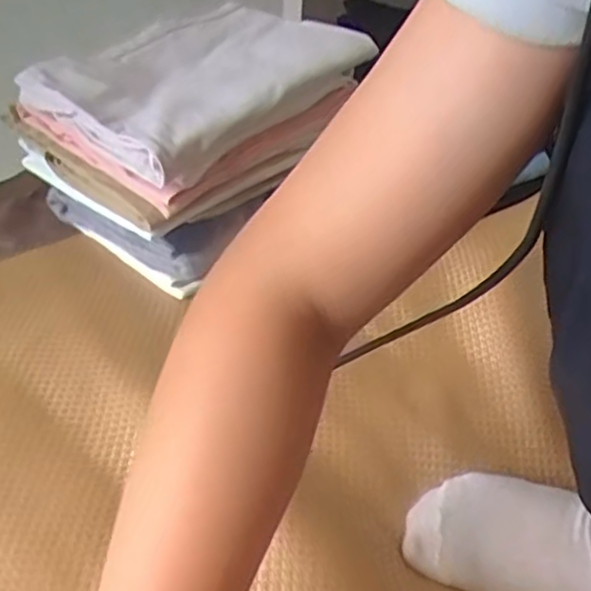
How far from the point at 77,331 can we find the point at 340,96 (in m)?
0.31

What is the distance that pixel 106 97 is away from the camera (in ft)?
1.77

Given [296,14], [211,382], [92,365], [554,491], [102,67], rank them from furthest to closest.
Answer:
[296,14]
[102,67]
[92,365]
[554,491]
[211,382]

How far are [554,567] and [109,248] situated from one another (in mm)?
452

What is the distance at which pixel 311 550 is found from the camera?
40.8 centimetres

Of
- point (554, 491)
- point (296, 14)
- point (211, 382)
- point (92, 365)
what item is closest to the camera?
point (211, 382)

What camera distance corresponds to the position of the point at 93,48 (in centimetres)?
59.9

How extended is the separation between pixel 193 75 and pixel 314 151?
35.8 centimetres

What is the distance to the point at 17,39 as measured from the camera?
1.601ft

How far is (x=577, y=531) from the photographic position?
1.434 ft

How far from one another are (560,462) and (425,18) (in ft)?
1.21

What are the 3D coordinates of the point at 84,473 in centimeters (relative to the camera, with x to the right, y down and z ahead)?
(-13.9, 11.8, 45.6)

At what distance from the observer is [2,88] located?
0.59 meters

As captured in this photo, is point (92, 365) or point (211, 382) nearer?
point (211, 382)

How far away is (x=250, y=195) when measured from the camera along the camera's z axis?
605 millimetres

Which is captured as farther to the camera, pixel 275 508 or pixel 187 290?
pixel 187 290

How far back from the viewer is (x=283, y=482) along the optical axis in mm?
276

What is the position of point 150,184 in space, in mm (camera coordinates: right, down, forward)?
(-108, -83, 515)

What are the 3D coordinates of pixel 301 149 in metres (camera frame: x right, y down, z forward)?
(0.005, -0.129, 0.613)

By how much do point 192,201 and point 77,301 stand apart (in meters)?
0.14

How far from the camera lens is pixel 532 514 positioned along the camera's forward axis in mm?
454

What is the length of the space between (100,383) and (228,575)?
0.29 metres
